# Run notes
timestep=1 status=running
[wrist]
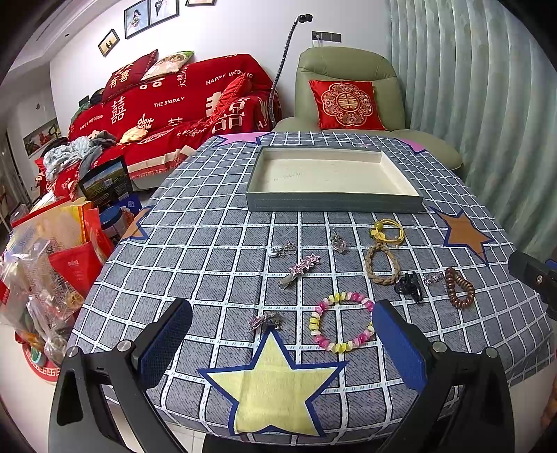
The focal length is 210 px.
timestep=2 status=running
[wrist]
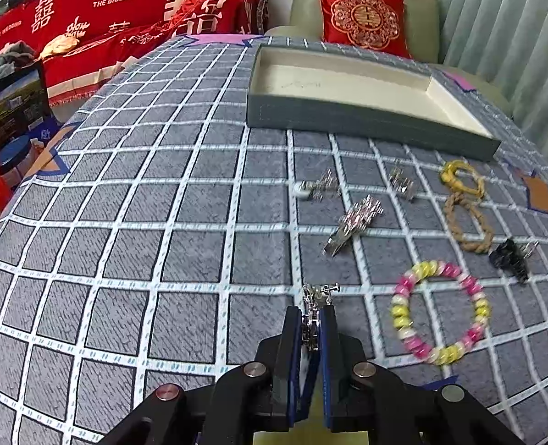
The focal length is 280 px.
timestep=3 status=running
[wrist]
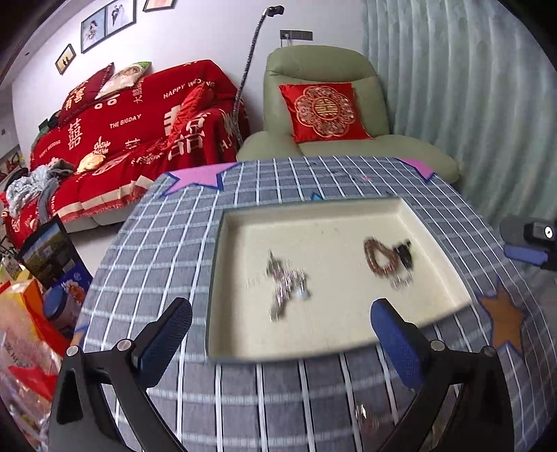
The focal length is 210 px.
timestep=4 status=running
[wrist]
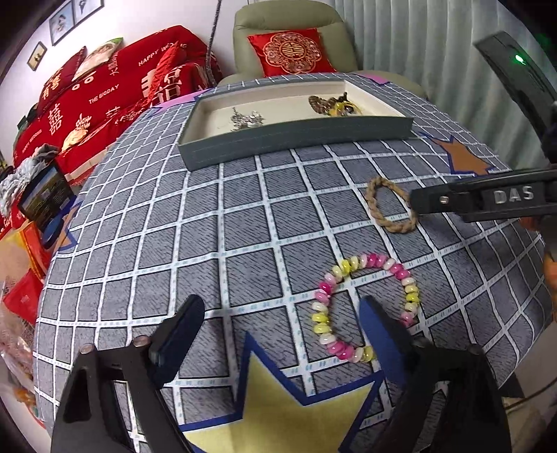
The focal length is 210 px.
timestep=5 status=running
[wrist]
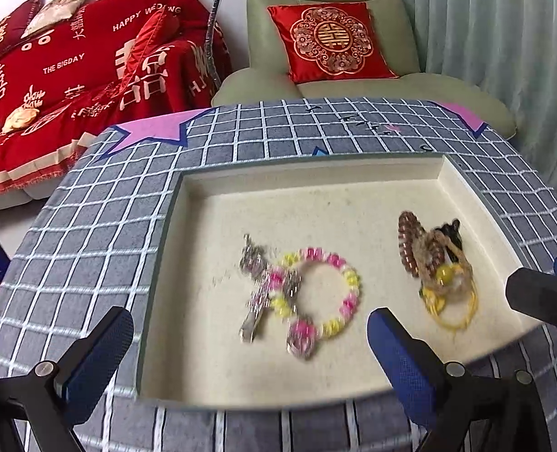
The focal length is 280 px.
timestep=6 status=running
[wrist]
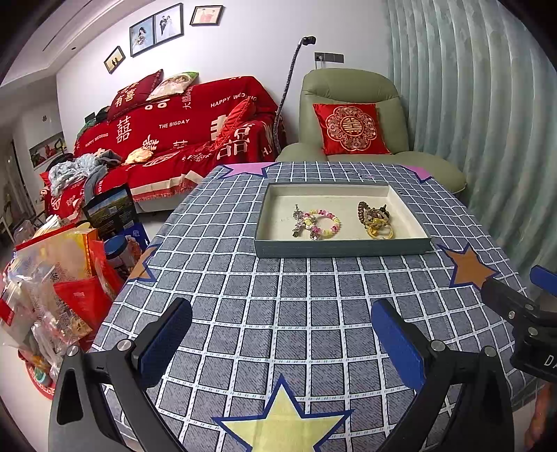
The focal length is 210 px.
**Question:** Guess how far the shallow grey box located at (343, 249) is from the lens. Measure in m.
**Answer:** The estimated depth of the shallow grey box located at (343, 249) from the camera is 0.313 m.

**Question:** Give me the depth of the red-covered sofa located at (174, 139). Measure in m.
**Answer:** The distance between the lens and the red-covered sofa located at (174, 139) is 1.518 m.

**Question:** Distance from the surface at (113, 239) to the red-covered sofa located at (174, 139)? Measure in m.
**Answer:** The straight-line distance between the red-covered sofa located at (174, 139) and the surface at (113, 239) is 1.385 m.

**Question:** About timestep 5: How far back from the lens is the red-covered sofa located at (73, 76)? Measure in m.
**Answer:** The camera's distance to the red-covered sofa located at (73, 76) comes out to 1.077 m.

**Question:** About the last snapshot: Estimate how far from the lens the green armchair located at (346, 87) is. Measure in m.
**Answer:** The camera is separated from the green armchair located at (346, 87) by 1.153 m.

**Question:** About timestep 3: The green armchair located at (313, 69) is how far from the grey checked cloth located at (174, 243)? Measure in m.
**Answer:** The distance of the grey checked cloth located at (174, 243) from the green armchair located at (313, 69) is about 1.259 m.

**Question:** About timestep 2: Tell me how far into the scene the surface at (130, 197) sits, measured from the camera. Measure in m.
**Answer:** The surface at (130, 197) is at a depth of 0.187 m.

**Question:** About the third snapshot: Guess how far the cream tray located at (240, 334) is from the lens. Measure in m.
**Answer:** The distance from the camera to the cream tray located at (240, 334) is 0.198 m.

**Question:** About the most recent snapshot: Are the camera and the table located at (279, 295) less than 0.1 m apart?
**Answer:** nope

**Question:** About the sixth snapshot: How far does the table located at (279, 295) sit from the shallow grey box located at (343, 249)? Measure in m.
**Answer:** Measured point to point, the shallow grey box located at (343, 249) and the table located at (279, 295) are 0.119 m apart.

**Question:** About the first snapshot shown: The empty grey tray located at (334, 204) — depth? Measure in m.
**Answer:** The camera's distance to the empty grey tray located at (334, 204) comes out to 0.316 m.

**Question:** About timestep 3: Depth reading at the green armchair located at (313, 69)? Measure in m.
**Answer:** The photo places the green armchair located at (313, 69) at a depth of 0.971 m.

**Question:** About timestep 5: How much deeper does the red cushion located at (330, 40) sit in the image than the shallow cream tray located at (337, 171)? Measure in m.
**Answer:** The offset in depth of the red cushion located at (330, 40) relative to the shallow cream tray located at (337, 171) is 0.579 m.

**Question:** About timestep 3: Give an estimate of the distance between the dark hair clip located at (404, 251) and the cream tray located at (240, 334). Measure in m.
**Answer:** distance from the dark hair clip located at (404, 251) to the cream tray located at (240, 334) is roughly 0.223 m

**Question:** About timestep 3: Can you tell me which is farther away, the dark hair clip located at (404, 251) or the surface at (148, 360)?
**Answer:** Depth comparison of the dark hair clip located at (404, 251) and the surface at (148, 360): the farther is the dark hair clip located at (404, 251).

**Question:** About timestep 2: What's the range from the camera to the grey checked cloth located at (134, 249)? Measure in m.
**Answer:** The grey checked cloth located at (134, 249) appears at a camera distance of 0.159 m.

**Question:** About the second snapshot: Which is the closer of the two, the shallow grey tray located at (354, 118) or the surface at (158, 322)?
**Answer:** Checking the shallow grey tray located at (354, 118) against the surface at (158, 322), the one with less depth is the surface at (158, 322).

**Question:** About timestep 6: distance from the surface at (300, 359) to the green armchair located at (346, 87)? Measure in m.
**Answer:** The segment joining the surface at (300, 359) and the green armchair located at (346, 87) has a length of 1.558 m.

